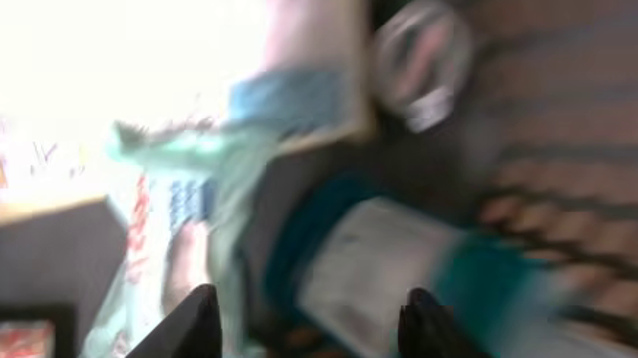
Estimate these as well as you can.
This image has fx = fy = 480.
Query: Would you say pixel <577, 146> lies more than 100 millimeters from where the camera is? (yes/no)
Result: yes
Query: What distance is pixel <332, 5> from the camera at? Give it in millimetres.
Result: Roughly 251 millimeters from the viewpoint.
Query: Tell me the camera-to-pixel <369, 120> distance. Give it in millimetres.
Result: Estimated at 272 millimeters.
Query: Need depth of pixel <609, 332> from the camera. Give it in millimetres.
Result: About 185 millimeters from the camera.
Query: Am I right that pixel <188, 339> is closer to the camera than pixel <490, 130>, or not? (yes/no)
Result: yes
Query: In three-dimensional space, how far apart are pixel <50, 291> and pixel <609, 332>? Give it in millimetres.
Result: That's roughly 233 millimeters.
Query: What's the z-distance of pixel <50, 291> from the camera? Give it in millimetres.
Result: Close to 214 millimeters.
